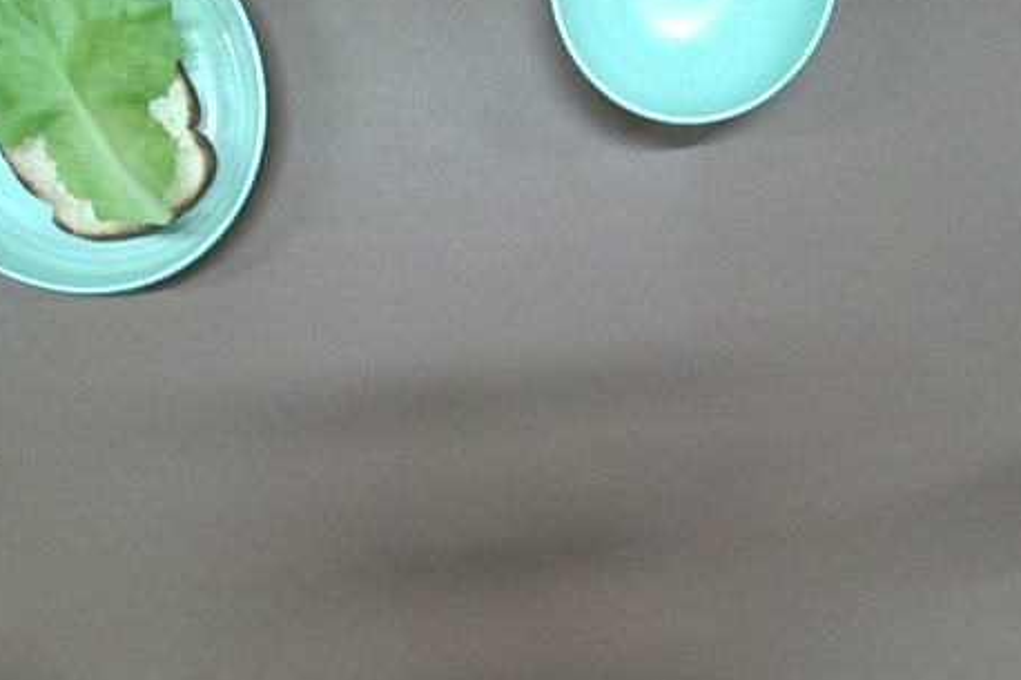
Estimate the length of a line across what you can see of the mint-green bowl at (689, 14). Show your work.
Real size ≈ 12.9 cm
Edges: (556, 18), (828, 18)
Apparent size = 828 - 556 = 272 px
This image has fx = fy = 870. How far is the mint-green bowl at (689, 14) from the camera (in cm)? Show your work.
Distance = focal length · real size / apparent size = 870 · 12.9 / 272 = 41.3 cm
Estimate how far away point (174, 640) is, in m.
0.536
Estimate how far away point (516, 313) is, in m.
0.489
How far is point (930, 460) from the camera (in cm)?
51.9
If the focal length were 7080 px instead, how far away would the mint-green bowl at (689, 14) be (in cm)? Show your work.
Distance = focal length · real size / apparent size = 7080 · 12.9 / 272 = 335.8 cm
